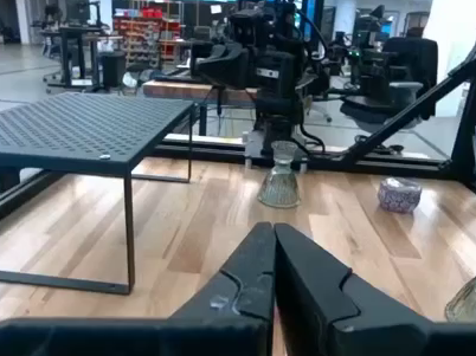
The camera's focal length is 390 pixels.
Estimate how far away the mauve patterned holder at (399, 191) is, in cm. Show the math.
True size ≈ 6.1 cm
Edges: (379, 191), (420, 199)
Size in pixels = √((420 − 379)² + (199 − 191)²) = 42 px
Distance from the camera = focal length × true size ÷ size in pixels = 390 × 6.1 ÷ 42 = 56.6 cm
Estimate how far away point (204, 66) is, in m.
0.533
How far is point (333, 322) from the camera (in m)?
0.059
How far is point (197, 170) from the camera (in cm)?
70.6
